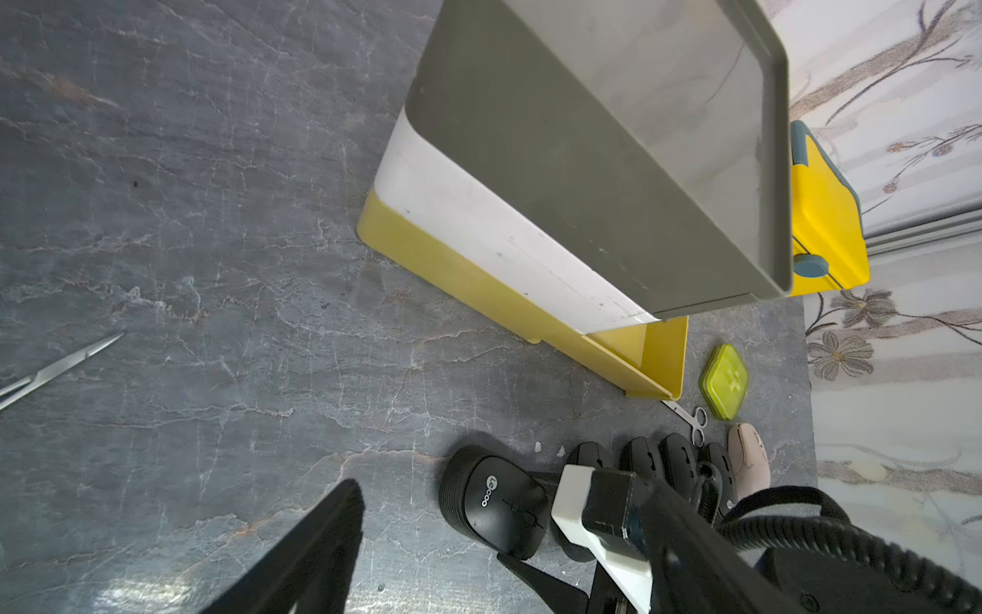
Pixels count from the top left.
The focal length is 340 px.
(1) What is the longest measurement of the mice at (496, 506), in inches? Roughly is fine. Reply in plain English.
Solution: 4 inches, roughly.
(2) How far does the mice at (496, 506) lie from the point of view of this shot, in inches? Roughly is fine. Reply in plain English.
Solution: 10 inches.
